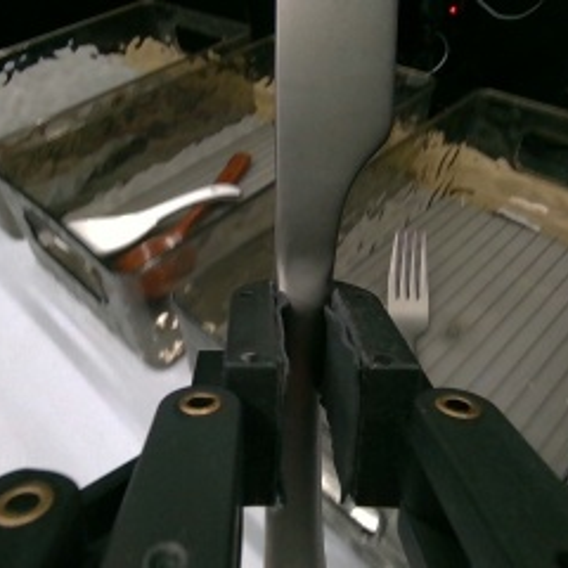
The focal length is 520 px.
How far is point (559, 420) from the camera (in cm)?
24.7
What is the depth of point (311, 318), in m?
0.10
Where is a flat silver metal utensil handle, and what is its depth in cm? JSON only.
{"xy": [332, 155], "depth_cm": 8.6}
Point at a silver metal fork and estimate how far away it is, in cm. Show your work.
Position in the image: (408, 285)
Edges: (389, 285), (427, 285)
Size in the image = 427 − 389 = 38 px
Physical size ≈ 2.2 cm
Depth = focal length × physical size / size in the image = 520 × 2.2 / 38 = 30.1 cm
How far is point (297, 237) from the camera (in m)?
0.09
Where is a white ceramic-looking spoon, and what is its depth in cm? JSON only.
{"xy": [131, 218], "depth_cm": 36.3}
